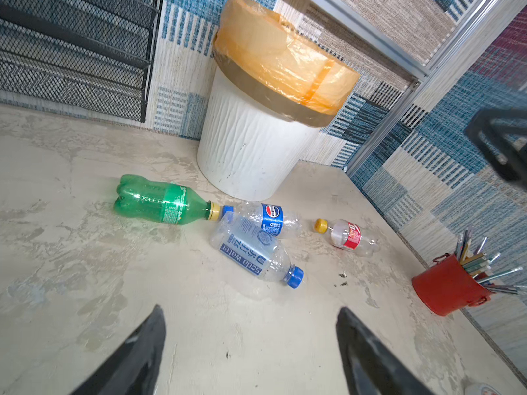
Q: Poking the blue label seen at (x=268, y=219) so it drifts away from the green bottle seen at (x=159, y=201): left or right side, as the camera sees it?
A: left
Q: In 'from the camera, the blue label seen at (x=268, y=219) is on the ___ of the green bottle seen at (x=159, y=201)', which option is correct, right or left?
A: right
